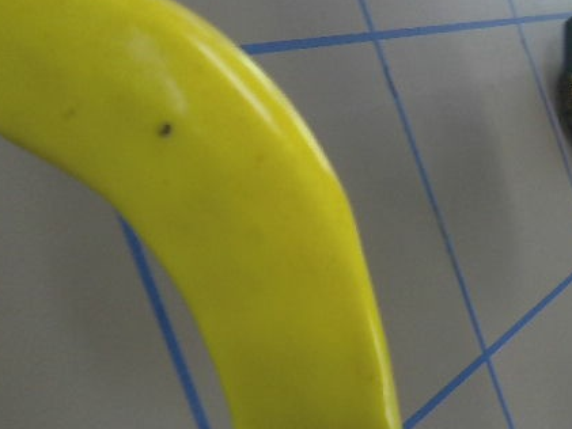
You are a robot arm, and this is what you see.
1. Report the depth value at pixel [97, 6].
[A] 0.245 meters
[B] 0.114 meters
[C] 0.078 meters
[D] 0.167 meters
B
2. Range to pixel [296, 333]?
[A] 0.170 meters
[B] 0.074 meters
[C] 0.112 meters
C
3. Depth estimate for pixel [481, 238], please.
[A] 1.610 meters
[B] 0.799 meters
B
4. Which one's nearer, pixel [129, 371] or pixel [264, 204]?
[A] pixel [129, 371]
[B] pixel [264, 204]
B
